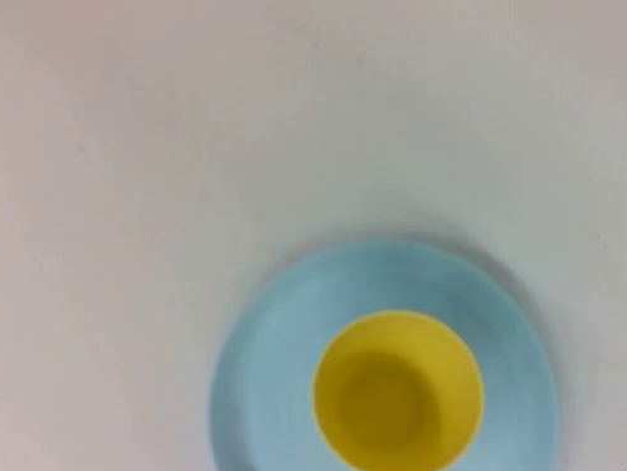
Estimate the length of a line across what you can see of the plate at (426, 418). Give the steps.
True span ≈ 18.2 cm
Endpoints: (210, 418), (557, 418)
Span in the image = 557 - 210 = 347 px
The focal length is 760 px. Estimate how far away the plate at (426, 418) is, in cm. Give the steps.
Depth = focal length × true span / span in the image = 760 × 18.2 / 347 = 39.9 cm
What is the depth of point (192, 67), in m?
0.416
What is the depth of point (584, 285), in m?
0.428
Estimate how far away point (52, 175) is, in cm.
40.1
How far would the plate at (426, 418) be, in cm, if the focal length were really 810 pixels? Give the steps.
Depth = focal length × true span / span in the image = 810 × 18.2 / 347 = 42.5 cm
